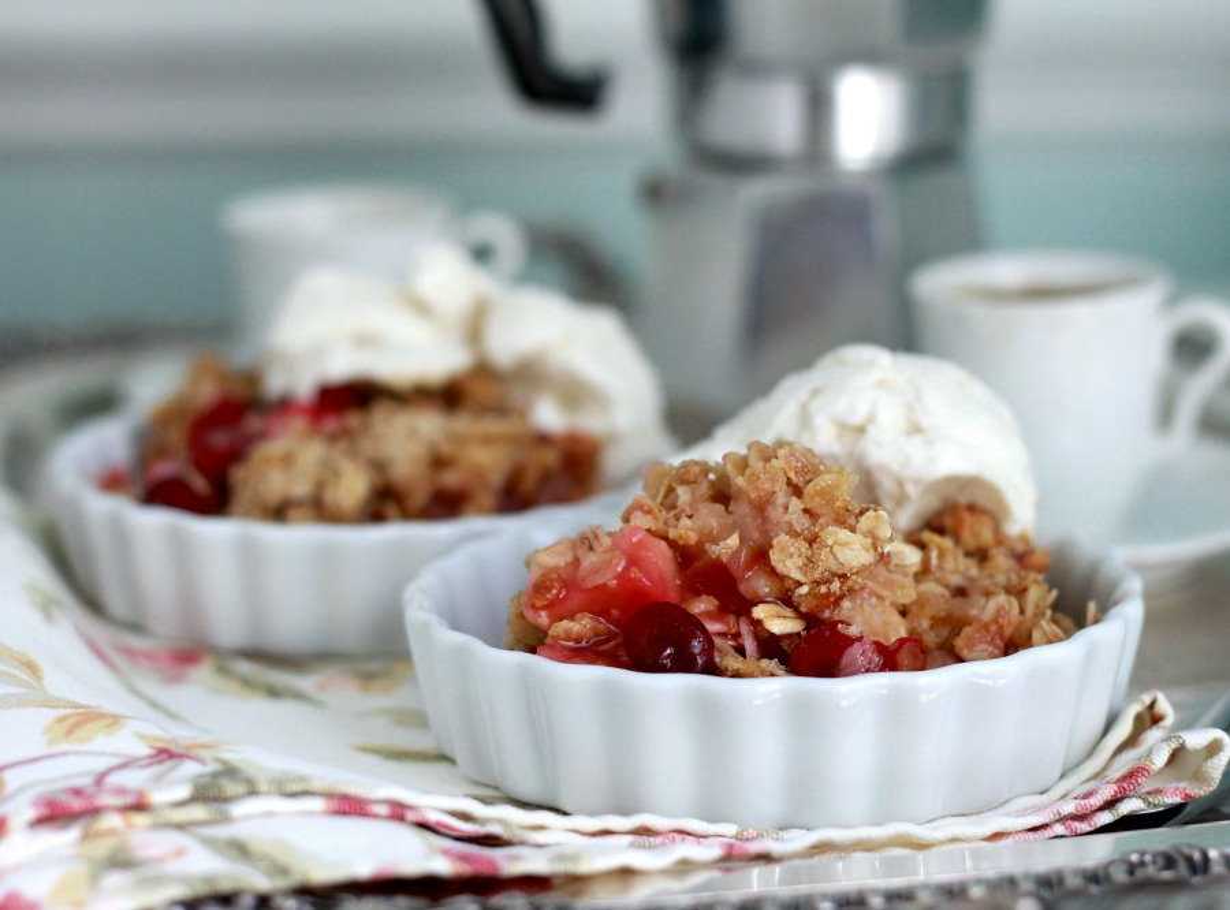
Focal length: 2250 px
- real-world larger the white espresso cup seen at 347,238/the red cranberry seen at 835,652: the white espresso cup
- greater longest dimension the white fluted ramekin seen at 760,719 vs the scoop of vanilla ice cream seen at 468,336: the white fluted ramekin
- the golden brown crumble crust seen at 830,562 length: 88mm
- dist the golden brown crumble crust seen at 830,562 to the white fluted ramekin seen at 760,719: 29mm
